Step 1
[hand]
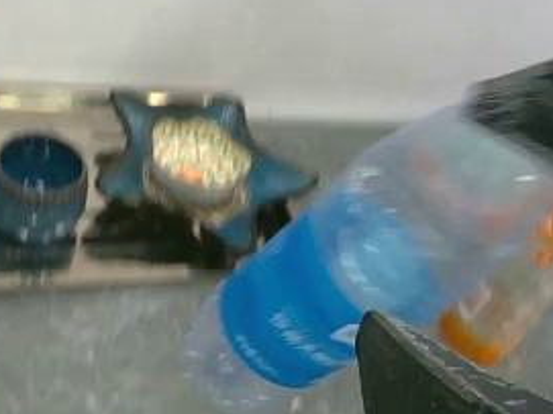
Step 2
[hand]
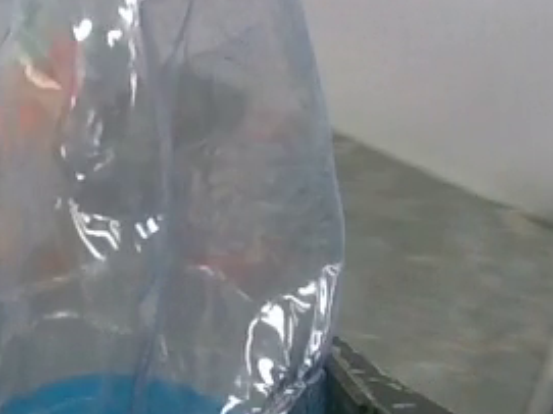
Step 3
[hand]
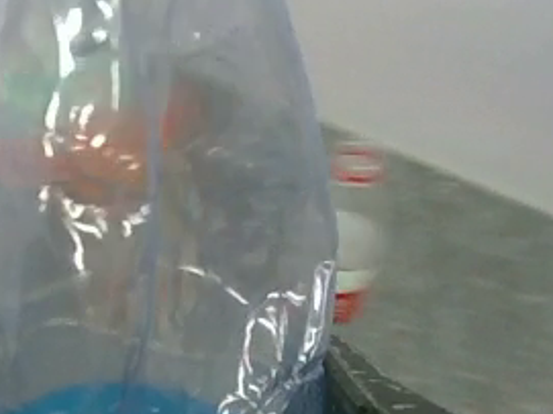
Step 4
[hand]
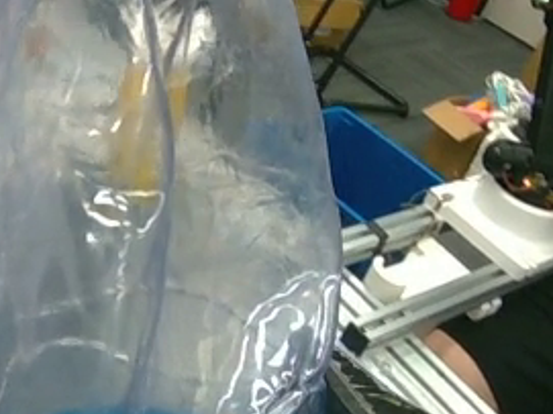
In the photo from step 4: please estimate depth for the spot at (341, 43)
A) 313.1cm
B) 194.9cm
A) 313.1cm
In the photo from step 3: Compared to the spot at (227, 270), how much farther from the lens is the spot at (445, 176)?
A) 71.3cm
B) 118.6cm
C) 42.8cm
A) 71.3cm
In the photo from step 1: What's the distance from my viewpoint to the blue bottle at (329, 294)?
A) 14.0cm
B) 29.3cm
B) 29.3cm
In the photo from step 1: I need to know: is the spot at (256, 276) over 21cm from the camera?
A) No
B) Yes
B) Yes
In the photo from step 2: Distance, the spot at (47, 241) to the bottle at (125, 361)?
1.6cm
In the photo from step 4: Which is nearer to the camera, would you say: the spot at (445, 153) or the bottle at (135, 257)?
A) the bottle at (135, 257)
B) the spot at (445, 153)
A) the bottle at (135, 257)
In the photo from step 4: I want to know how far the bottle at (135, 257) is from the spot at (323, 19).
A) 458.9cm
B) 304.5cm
B) 304.5cm
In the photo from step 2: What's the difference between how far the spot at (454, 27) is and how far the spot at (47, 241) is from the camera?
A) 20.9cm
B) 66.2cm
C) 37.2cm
B) 66.2cm
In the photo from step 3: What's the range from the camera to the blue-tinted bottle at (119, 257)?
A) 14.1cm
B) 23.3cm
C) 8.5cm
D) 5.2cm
C) 8.5cm
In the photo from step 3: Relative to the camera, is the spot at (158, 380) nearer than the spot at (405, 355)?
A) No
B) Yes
B) Yes
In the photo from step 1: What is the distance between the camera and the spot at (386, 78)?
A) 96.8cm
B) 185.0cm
A) 96.8cm
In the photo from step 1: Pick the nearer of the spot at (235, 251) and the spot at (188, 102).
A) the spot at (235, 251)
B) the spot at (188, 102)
A) the spot at (235, 251)
